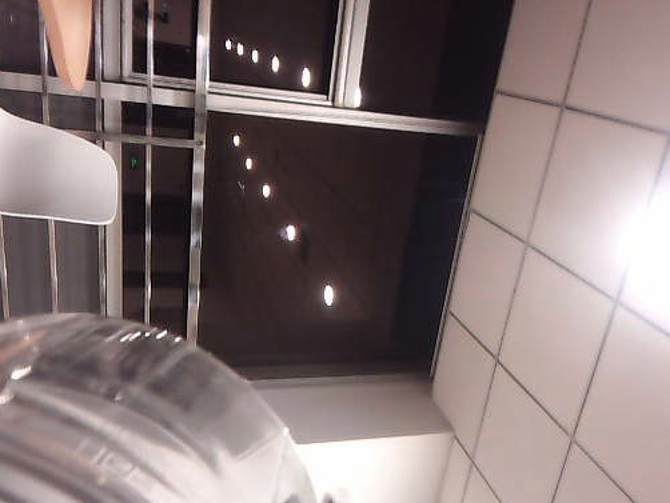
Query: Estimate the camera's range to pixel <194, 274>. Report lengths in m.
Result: 2.99 metres
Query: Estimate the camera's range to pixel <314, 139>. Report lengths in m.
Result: 2.95 metres
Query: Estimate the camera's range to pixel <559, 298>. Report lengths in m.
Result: 2.27 metres
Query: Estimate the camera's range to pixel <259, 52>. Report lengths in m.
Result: 2.77 metres
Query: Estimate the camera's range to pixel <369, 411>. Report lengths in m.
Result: 3.09 metres
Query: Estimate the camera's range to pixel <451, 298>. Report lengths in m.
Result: 3.06 metres
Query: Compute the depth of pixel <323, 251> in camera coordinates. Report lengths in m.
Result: 3.17 metres
